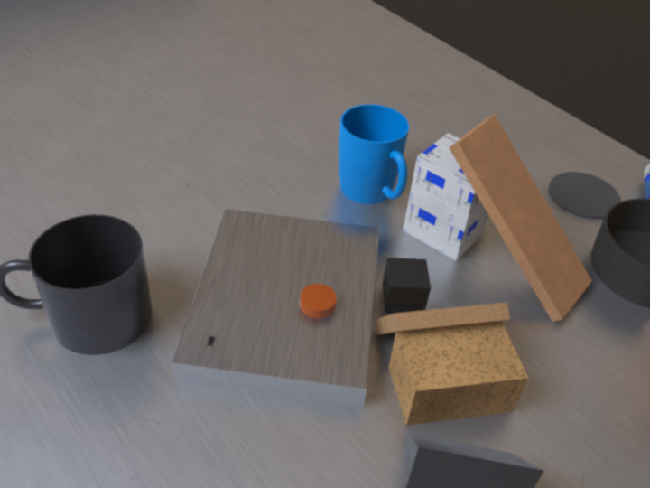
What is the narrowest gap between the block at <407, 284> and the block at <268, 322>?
0.9cm

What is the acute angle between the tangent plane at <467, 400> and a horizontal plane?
90 deg

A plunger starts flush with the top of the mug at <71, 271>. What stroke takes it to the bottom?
8.7cm

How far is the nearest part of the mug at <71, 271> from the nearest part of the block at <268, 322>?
4.1cm

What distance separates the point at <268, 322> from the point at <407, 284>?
14.0cm

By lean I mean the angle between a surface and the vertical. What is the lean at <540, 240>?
49 deg

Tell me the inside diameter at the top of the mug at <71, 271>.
9.3cm

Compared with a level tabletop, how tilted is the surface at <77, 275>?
89 deg

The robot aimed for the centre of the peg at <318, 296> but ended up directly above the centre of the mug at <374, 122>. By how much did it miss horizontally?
22.5cm

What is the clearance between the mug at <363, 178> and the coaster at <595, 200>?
19.6cm

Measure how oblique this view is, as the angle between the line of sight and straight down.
47 deg

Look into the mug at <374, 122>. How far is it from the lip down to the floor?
9.1cm

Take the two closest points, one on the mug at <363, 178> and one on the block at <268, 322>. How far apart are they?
5.3cm

